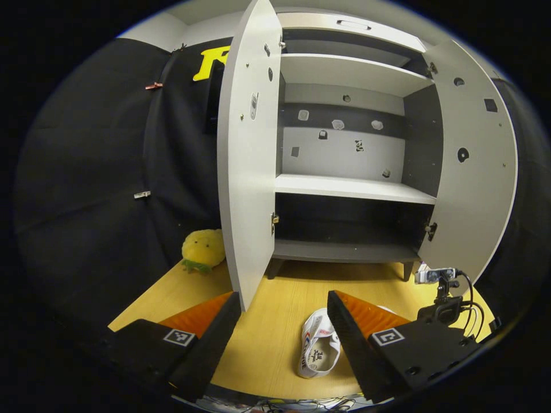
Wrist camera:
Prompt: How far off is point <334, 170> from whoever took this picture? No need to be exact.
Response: 66 centimeters

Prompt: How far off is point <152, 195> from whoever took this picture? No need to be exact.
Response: 78 centimeters

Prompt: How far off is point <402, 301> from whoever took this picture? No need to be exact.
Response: 37 centimeters

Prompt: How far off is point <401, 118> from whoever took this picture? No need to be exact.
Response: 53 centimeters

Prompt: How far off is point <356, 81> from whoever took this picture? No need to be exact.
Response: 47 centimeters

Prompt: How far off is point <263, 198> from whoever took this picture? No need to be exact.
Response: 34 centimeters

